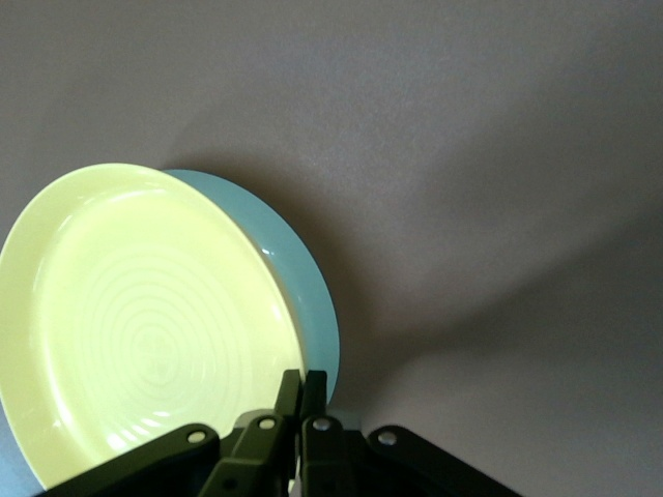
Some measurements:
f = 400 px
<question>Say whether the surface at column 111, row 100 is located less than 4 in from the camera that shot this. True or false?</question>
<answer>False.</answer>
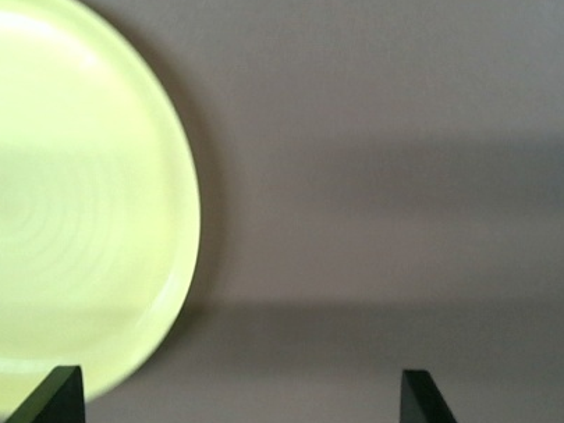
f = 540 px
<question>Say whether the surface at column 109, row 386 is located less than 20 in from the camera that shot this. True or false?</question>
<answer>True.</answer>
